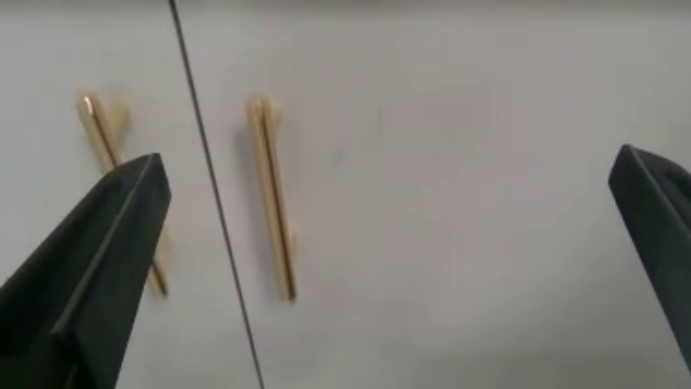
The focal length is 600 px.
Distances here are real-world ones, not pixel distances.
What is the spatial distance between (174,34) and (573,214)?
23.8cm

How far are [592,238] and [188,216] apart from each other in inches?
9.59

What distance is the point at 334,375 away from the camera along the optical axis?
498 mm

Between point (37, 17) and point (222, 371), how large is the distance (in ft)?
1.07

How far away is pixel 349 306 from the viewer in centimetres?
42.3

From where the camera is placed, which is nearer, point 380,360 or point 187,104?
point 187,104

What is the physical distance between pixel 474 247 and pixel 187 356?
0.838 feet

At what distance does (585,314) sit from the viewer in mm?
418

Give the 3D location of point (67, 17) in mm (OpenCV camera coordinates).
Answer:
(-124, -79, 268)

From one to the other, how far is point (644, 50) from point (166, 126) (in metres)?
0.23

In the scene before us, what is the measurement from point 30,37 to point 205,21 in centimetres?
8.4

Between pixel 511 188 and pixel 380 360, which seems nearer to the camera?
pixel 511 188

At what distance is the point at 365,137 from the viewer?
0.31m

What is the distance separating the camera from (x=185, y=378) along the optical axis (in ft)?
1.68

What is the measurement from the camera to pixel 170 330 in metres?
0.46

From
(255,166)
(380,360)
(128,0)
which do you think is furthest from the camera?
(380,360)

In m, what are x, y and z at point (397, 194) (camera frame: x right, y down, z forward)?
(0.029, 0.000, 0.341)

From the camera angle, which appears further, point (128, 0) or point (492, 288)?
point (492, 288)

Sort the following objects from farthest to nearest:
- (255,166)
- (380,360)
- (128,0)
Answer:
(380,360) → (255,166) → (128,0)

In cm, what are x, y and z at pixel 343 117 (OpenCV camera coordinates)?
(-0.1, -3.9, 30.3)

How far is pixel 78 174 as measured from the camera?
339 mm

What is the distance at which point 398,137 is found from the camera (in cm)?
31.0

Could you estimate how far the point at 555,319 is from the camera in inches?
16.76
